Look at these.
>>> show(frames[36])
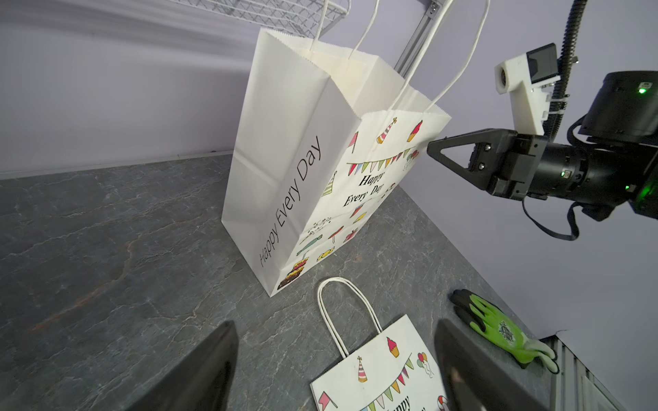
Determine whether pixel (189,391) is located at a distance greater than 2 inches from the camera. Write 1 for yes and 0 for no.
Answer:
1
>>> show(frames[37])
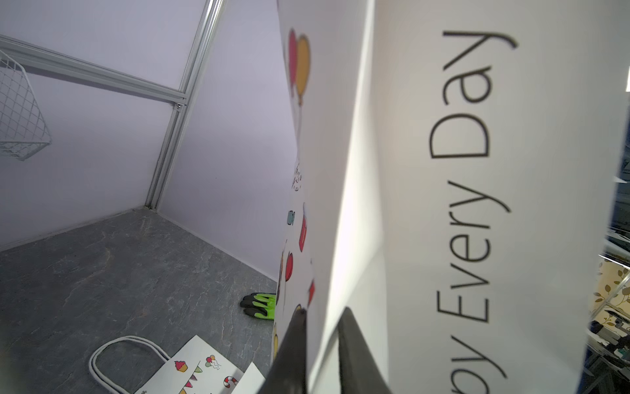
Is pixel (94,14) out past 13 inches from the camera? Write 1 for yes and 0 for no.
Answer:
1
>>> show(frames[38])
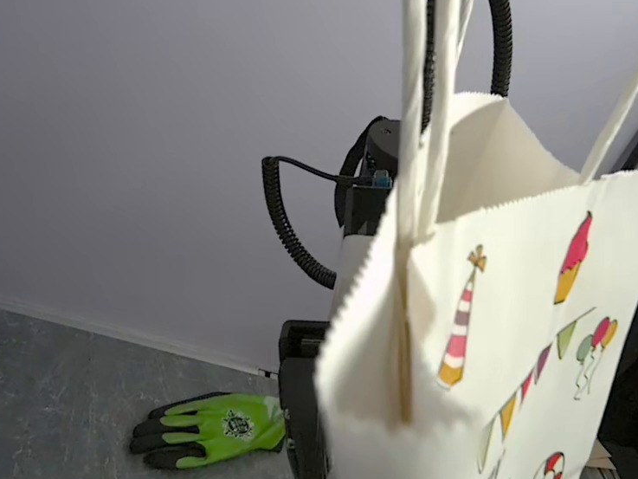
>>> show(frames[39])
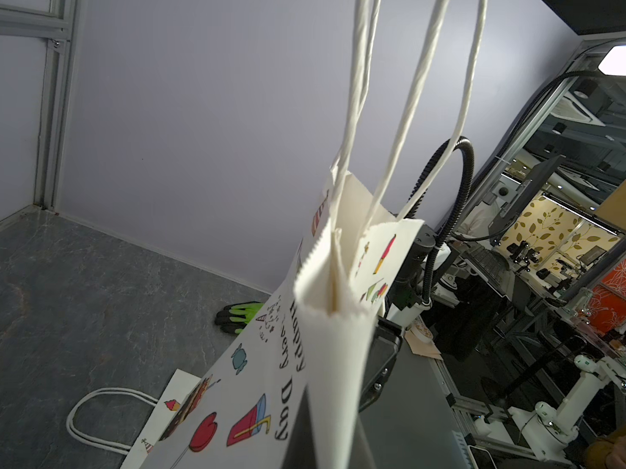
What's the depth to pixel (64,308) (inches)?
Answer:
Approx. 21.6 inches
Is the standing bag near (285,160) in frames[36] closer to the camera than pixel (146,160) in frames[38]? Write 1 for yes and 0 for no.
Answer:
1
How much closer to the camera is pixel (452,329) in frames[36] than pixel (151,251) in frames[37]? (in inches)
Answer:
21.6 inches
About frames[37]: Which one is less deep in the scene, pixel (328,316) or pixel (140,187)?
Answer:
Pixel (328,316)
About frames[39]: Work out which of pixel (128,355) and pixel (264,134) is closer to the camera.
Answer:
Pixel (128,355)
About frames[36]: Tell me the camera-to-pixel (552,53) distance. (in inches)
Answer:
Approx. 8.6 inches
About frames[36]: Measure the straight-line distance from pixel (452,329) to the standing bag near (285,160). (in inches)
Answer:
Approx. 7.9 inches
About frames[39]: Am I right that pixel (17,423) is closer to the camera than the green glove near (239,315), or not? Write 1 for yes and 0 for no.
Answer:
1
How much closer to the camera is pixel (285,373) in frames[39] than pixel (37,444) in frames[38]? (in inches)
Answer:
20.1 inches
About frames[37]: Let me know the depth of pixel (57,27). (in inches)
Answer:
Approx. 16.0 inches
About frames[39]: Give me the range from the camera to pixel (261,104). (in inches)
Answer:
Approx. 26.3 inches
